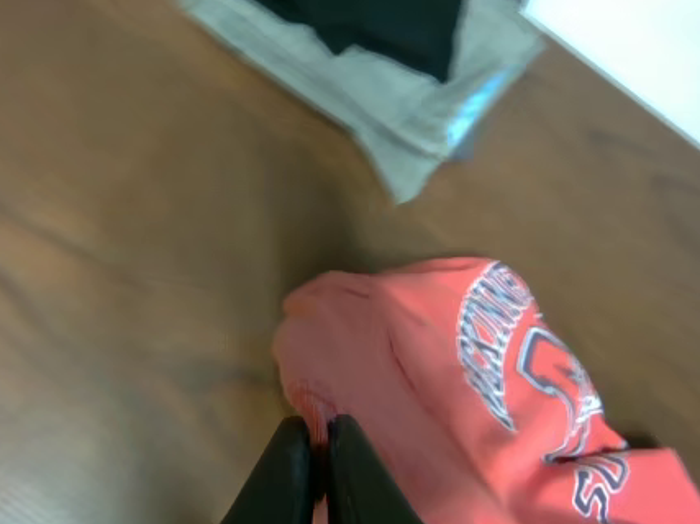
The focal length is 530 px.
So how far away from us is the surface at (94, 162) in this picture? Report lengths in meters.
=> 0.399 m from the camera.
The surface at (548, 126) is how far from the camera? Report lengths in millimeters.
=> 571 mm from the camera.
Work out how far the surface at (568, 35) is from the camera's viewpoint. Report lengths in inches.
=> It's about 24.9 in away.
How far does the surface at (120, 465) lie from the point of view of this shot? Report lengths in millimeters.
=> Approximately 343 mm.
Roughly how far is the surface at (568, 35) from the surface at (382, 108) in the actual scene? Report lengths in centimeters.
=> I get 32.3 cm.
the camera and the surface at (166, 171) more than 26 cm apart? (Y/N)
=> Y.
